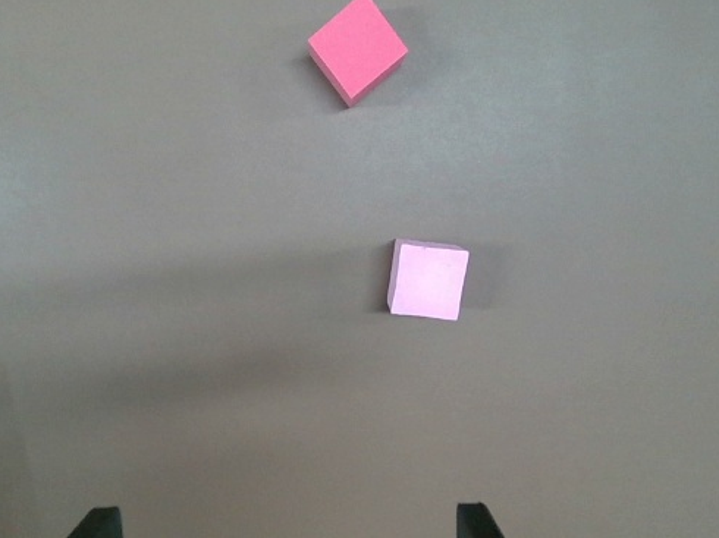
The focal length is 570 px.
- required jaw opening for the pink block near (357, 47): 64 millimeters.
